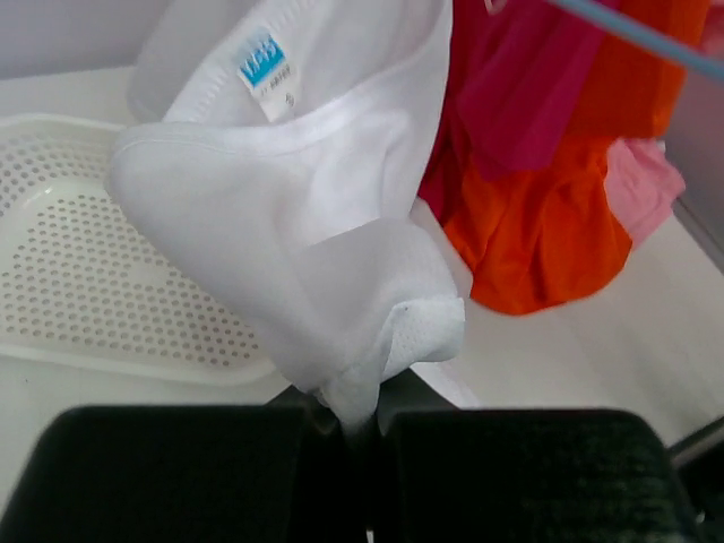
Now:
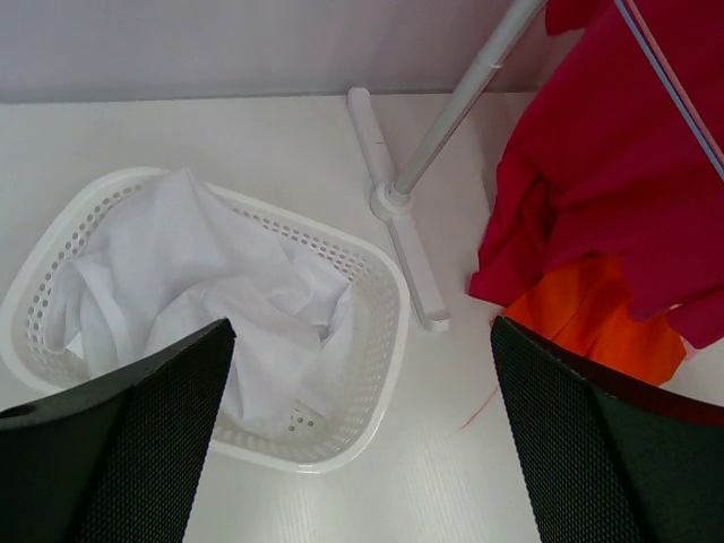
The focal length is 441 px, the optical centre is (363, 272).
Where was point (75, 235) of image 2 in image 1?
out of view
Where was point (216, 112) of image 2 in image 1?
[117, 81]
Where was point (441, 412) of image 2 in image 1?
hidden
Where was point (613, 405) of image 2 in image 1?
on the gripper
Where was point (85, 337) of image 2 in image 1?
out of view
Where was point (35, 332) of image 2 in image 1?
out of view
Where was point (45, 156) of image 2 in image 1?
out of view
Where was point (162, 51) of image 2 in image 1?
[43, 17]
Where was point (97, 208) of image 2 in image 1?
out of view
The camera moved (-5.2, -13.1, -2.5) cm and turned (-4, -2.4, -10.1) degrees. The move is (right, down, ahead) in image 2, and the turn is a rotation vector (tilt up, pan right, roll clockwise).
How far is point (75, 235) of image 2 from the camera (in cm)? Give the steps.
Same point in image 1: out of view, so can't triangulate
Depth by eye ≈ 43.4 cm
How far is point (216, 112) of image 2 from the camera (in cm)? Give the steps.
Same point in image 1: (117, 81)
Lens distortion: small
Corrected for the turn = (117, 81) rotated by (4, 2.4, 10.1) degrees = (172, 8)
Disparity in y = 8 - 112 = -104 px
Pixels from centre = 8 - 272 = -264 px
Depth = (focal length * move down - pixels from centre * move ahead) / disparity = (441 * (-13.1) - (-264) * (-2.5)) / (-104) = (-5777.1 - 660) / (-104) = -6437.1 / (-104) = 61.9 cm
